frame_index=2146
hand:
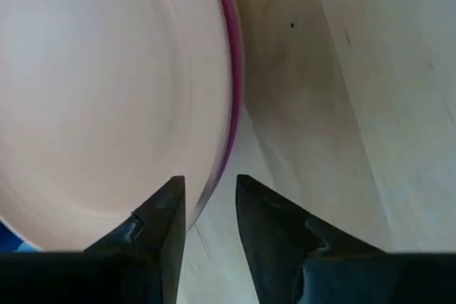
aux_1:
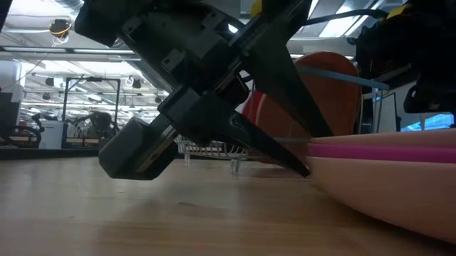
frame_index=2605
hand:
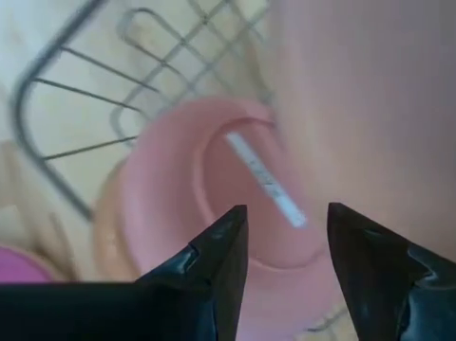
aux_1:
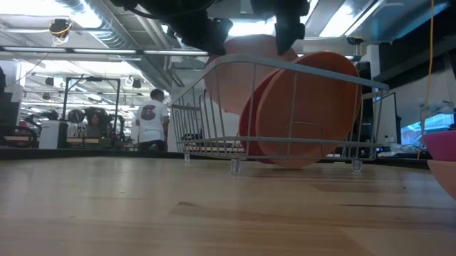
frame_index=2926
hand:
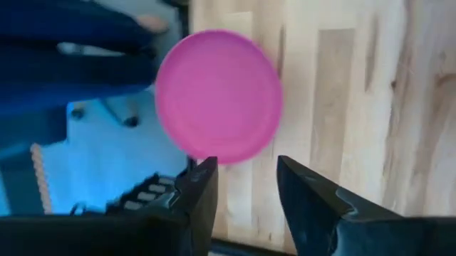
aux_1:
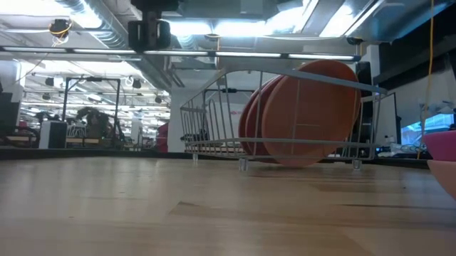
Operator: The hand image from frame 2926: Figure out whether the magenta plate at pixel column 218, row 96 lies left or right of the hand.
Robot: Left
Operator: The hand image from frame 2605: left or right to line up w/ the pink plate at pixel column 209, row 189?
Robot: Left
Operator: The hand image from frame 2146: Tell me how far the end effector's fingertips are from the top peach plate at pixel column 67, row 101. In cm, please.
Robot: 10.4 cm
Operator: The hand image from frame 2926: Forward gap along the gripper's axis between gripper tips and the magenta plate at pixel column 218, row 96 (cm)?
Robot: 25.4 cm
